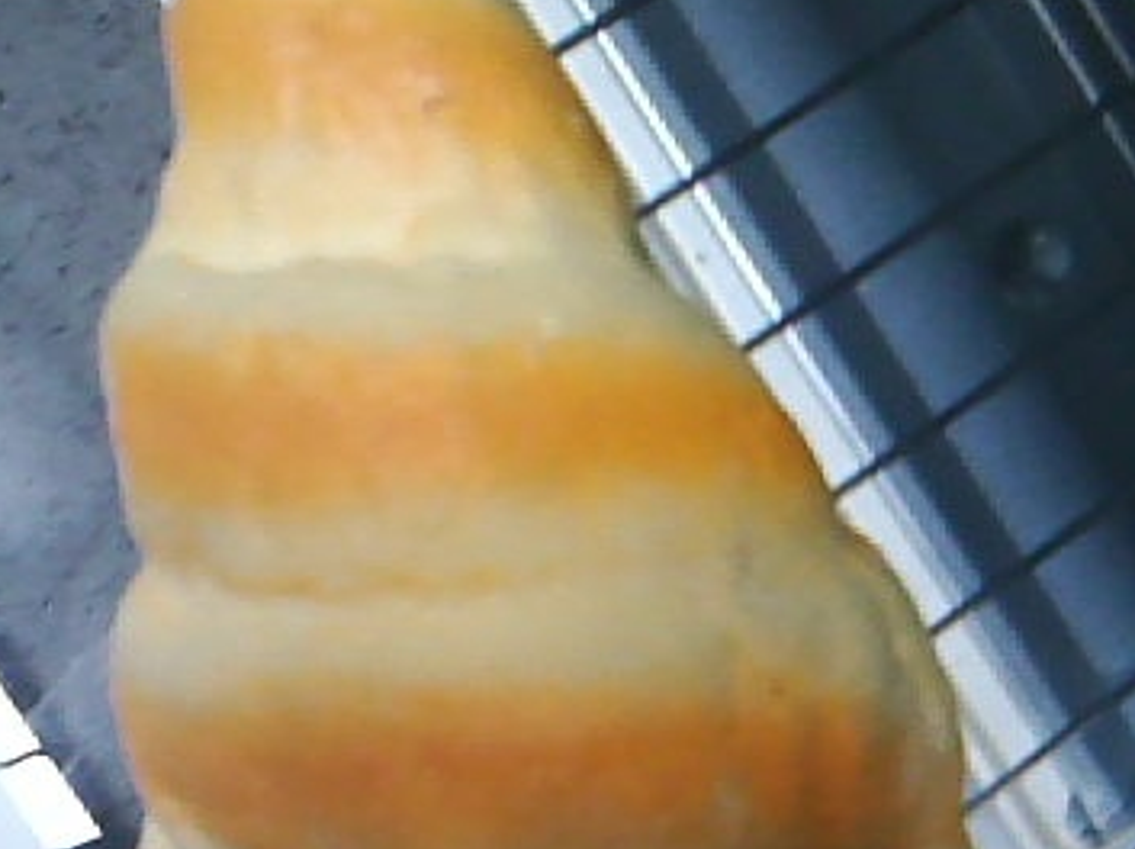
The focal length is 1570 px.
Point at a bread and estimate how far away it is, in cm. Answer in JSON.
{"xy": [522, 673], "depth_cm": 10.3}
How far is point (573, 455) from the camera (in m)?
0.109
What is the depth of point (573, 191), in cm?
12.0
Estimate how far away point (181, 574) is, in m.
0.112
